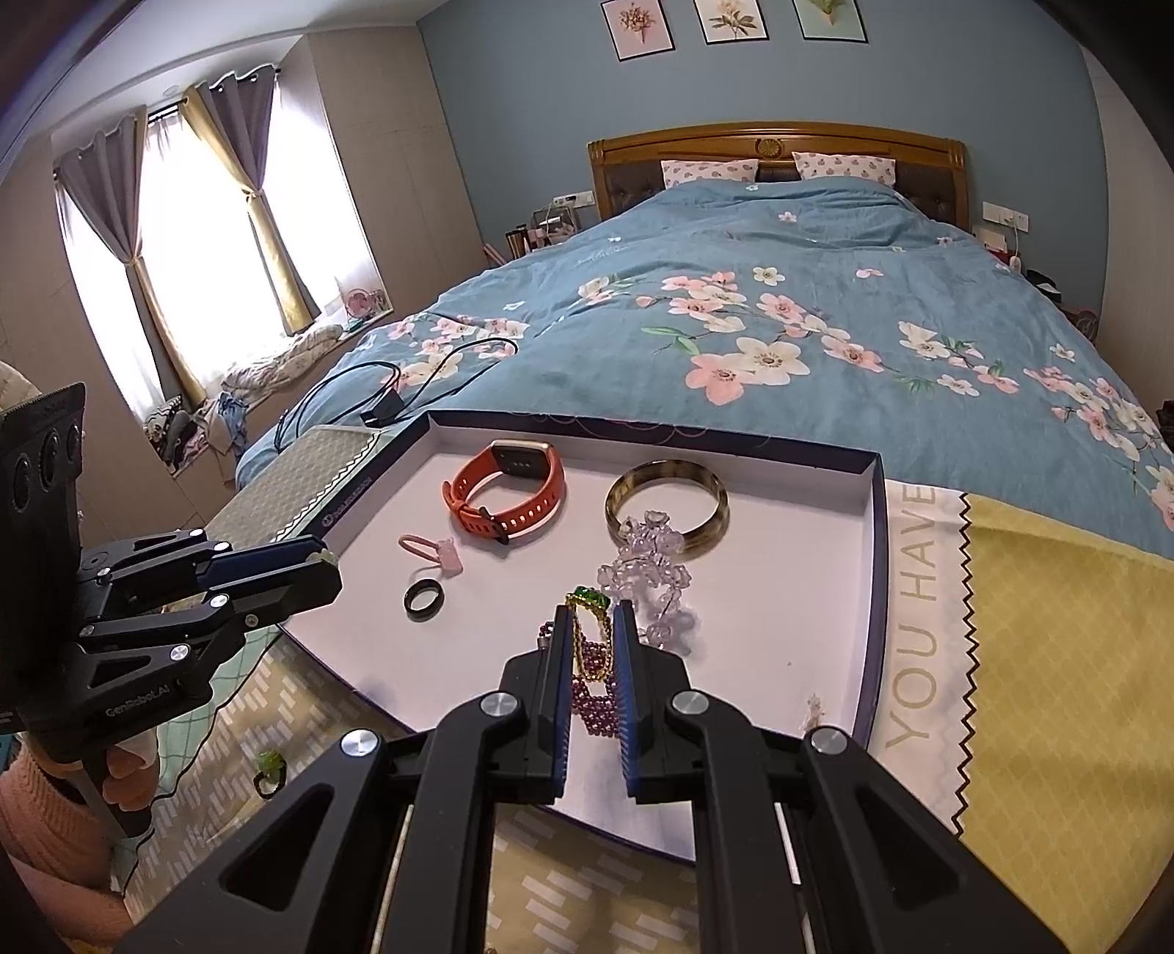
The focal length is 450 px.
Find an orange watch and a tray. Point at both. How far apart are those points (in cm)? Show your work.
Orange watch: at (515, 459), depth ≈ 26.5 cm
Tray: at (789, 601), depth ≈ 17.6 cm
Offset in the image plane ≈ 14.6 cm
Depth offset = 26.5 - 17.6 = 8.9 cm
Straight-line distance = √(offset in the image plane² + depth offset²) = √(14.6² + 8.9²) = 17.1 cm
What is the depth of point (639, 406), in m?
0.44
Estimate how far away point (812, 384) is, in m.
0.41
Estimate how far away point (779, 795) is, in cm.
6.4
